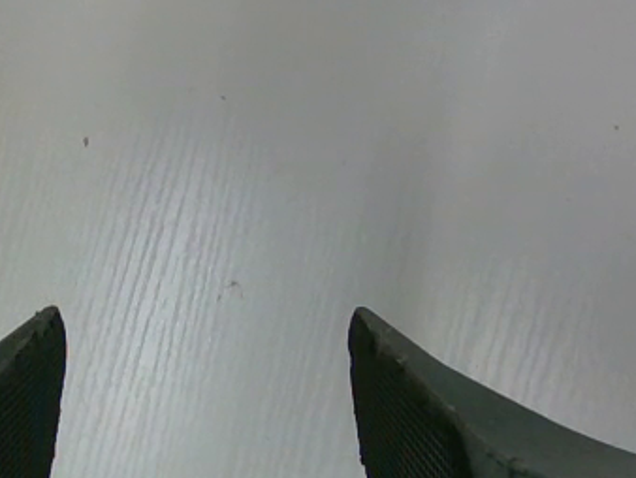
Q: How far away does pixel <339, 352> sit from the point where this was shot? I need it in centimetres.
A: 27.7
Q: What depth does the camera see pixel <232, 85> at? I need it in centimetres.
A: 28.2
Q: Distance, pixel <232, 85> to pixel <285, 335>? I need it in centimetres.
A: 9.8
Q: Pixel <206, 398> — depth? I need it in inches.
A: 11.1
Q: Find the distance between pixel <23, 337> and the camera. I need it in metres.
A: 0.121
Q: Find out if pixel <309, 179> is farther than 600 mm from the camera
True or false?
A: False.
